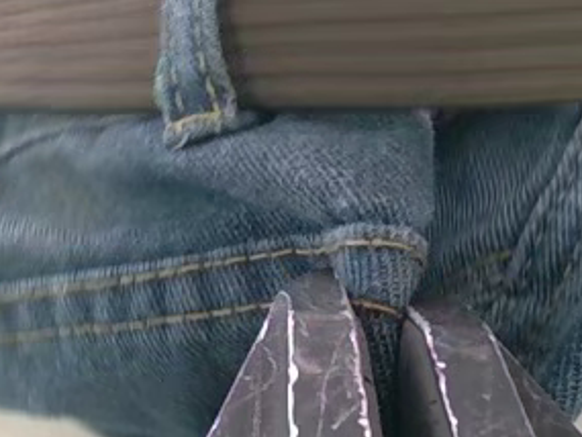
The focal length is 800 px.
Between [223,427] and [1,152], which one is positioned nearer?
[223,427]

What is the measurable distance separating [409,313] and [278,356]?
2.2 centimetres

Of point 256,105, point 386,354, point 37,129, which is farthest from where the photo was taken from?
point 37,129

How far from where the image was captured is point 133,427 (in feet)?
0.434

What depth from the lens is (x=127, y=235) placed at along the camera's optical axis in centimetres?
12.7

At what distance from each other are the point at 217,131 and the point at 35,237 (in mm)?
41

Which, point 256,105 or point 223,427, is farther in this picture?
point 256,105

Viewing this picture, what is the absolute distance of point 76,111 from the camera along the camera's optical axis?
14.4cm

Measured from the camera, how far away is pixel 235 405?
7.2 centimetres

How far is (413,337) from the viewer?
0.083 m

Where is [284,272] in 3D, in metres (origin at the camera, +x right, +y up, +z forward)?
(-0.001, -0.007, 0.109)

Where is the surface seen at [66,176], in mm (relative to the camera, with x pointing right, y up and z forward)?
(-40, 7, 143)

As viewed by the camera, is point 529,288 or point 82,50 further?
point 82,50

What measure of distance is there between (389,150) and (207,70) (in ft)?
0.103

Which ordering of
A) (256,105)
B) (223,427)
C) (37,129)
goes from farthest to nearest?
(37,129) → (256,105) → (223,427)

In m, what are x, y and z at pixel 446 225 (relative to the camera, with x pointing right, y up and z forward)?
(0.022, -0.001, 0.113)

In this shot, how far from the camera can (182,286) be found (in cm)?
11.8

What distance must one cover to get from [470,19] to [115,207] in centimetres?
6.4

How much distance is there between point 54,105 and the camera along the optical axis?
147mm

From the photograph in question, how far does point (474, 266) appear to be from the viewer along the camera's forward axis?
0.108 metres

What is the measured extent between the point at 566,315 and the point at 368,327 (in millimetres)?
30

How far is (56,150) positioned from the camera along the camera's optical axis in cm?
14.8
